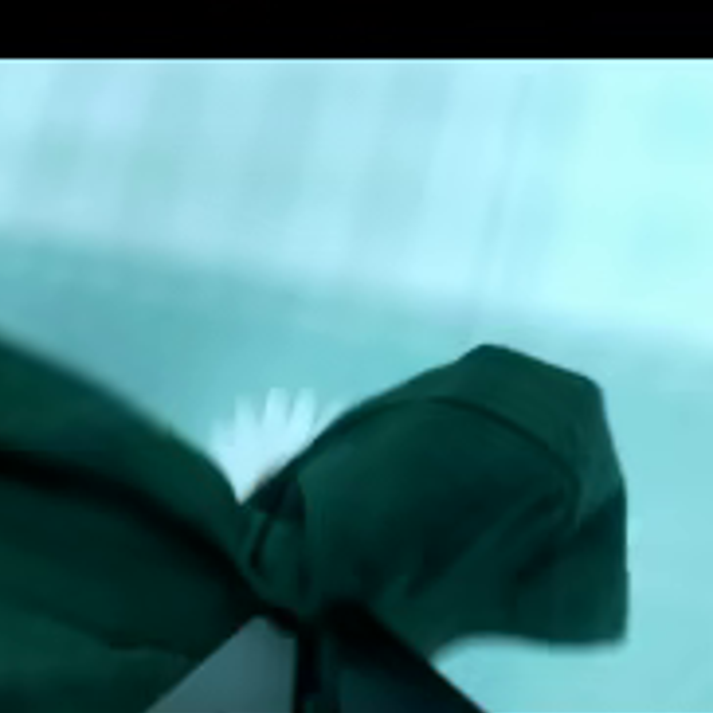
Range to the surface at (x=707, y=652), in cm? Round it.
Its depth is about 44 cm.

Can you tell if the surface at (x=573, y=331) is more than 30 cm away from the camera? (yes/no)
Yes

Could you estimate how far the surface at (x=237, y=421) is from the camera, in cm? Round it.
Around 52 cm.

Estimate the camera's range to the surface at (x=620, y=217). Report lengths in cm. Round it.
About 51 cm.

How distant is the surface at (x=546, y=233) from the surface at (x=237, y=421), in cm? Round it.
21 cm

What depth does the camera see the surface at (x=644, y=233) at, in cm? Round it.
Around 50 cm.

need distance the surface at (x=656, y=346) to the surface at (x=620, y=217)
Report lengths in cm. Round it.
Best guess: 8 cm.

